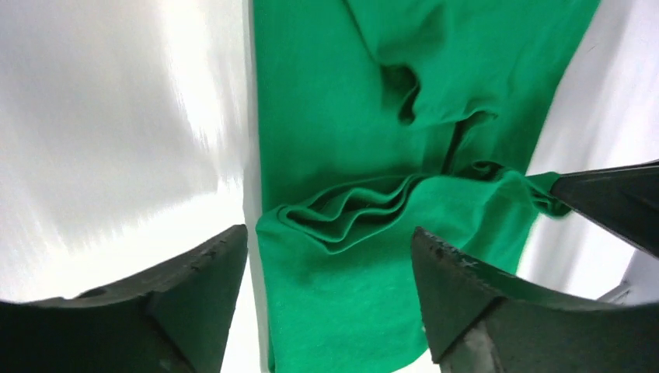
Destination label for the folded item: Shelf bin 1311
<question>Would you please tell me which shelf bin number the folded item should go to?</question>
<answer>The folded item should go to shelf bin 1311.</answer>
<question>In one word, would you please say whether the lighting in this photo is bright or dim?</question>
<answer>Bright</answer>
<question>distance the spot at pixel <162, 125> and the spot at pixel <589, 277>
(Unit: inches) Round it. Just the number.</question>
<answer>23</answer>
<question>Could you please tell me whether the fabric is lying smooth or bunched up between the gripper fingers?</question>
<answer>Bunched up in folds</answer>
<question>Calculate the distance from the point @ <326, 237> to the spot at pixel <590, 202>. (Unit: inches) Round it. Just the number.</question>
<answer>7</answer>
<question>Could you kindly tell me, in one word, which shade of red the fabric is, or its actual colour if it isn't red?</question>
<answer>Green</answer>
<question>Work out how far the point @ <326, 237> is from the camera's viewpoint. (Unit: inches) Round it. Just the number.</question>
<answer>7</answer>
